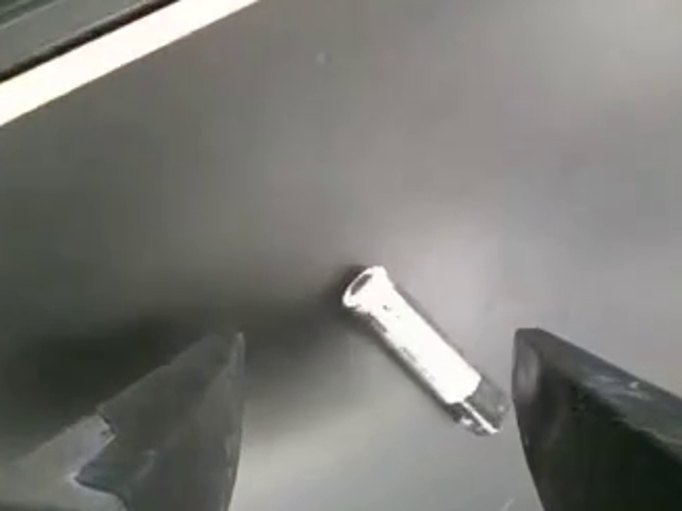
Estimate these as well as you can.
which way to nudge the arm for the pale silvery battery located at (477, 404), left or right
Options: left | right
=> right
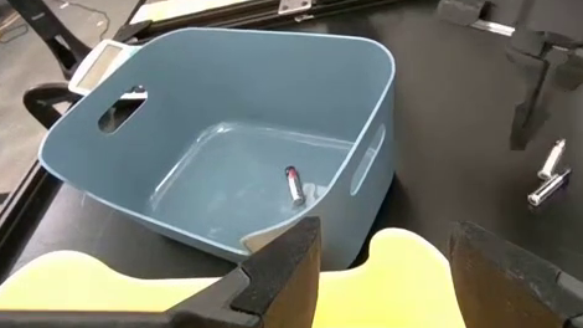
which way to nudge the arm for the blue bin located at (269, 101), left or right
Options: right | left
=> left
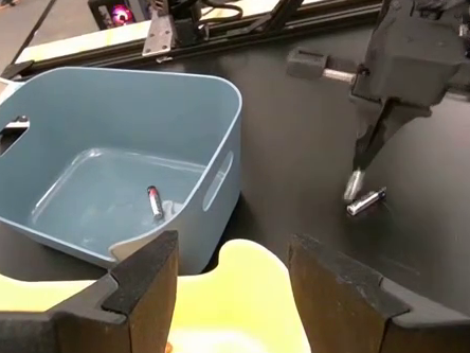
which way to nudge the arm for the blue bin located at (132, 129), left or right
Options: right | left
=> left
